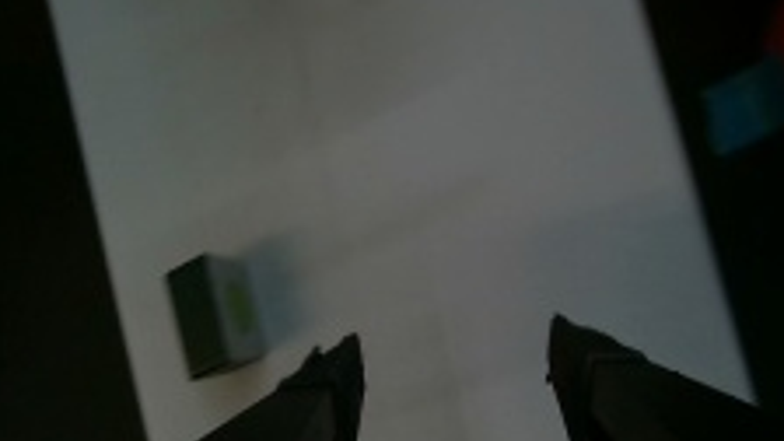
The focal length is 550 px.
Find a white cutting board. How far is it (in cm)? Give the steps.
Location: (414, 85)
Endpoints: (122, 314), (681, 158)
Span in pixels = √((681 − 122)² + (314 − 158)²) = 580 px
Physical span ≈ 27.1 cm
Distance = focal length × physical span ÷ span in pixels = 550 × 27.1 ÷ 580 = 25.7 cm
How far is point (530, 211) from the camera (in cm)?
24.9
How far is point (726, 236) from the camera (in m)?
0.240
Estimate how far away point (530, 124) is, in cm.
25.0
